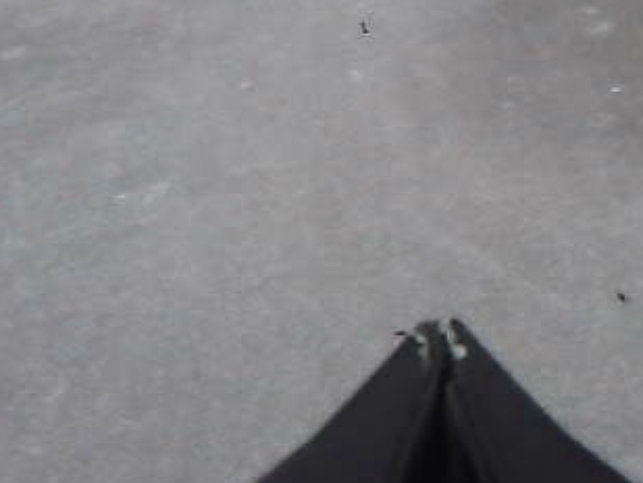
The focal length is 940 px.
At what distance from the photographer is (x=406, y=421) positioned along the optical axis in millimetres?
101

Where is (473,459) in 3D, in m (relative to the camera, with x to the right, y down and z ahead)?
(0.015, 0.021, 0.094)

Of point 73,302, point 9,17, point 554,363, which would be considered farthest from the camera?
point 9,17

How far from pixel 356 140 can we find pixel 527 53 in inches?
4.04

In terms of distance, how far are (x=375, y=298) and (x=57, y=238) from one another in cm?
14.9

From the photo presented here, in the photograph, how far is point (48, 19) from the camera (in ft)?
2.044

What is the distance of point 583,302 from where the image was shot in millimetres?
308

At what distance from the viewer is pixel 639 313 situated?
0.978ft

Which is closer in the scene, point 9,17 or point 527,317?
point 527,317

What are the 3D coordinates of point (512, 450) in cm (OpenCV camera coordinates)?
(1.9, 2.0, 9.3)

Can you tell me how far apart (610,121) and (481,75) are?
78 mm

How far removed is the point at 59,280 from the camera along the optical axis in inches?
15.13

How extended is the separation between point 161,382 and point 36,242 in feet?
0.379

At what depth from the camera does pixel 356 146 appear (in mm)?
414

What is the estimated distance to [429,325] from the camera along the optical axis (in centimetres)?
14.0

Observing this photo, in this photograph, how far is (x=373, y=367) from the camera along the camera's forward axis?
0.307m

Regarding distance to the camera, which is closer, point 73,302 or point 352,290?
point 352,290

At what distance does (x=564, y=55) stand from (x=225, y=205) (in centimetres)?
17.8

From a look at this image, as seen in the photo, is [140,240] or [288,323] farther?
[140,240]

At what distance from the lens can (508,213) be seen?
0.354 metres

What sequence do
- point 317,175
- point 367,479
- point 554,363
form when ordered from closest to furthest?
point 367,479 → point 554,363 → point 317,175

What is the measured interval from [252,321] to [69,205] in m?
0.130

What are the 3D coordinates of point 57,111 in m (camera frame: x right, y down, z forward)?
(-0.135, -0.068, 0.506)
